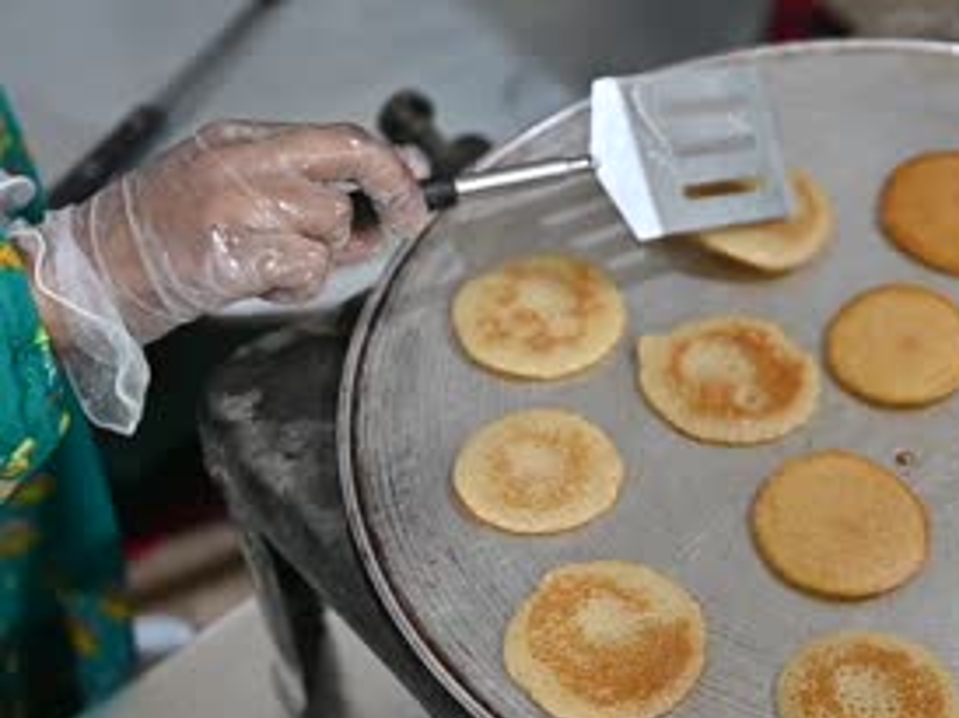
the metal scoop at (666, 155) to the transparent plastic glove at (208, 243) dist: 0.23 m
estimated width of the metal scoop: 0.07 m
